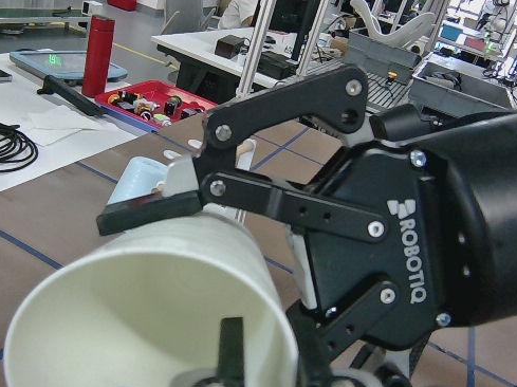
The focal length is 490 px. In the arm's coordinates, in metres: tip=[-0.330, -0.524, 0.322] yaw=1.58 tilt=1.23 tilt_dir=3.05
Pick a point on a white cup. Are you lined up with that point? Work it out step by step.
White cup: at (127, 317)
Spot straight below the gripper: (259, 383)
Gap right in the image ≈ -0.051 m
Gap up in the image ≈ 0.041 m
Image right, in the arm's axes = (cos(yaw), sin(yaw)) = (cos(1.58), sin(1.58)) = (-0.009, 1.000)
Image up, in the arm's axes = (-sin(yaw), cos(yaw)) = (-1.000, -0.009)
Move = gap right · image right + gap up · image up = -0.051 · (-0.009, 1.000) + 0.041 · (-1.000, -0.009) = (-0.041, -0.051) m
New position = tip + move = (-0.330, -0.524) + (-0.041, -0.051) = (-0.371, -0.575) m
Length of the move = √((-0.041)² + (-0.051)²) = 0.065 m
Lined up (within 0.02 m)? 0.065 ≥ 0.02, so no
